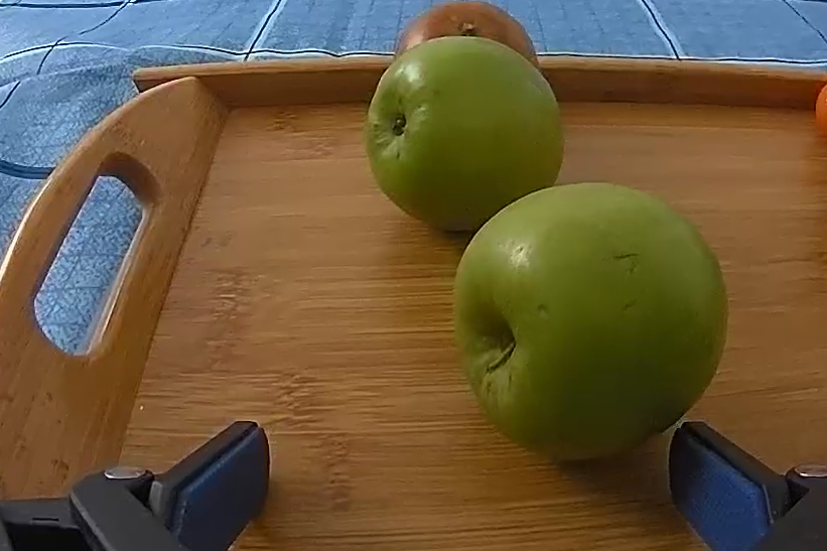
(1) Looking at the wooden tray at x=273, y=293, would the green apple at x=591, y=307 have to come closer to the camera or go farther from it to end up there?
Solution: farther
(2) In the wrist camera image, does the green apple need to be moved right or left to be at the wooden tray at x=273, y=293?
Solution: left
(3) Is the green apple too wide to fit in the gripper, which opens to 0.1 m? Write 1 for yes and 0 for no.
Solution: 0
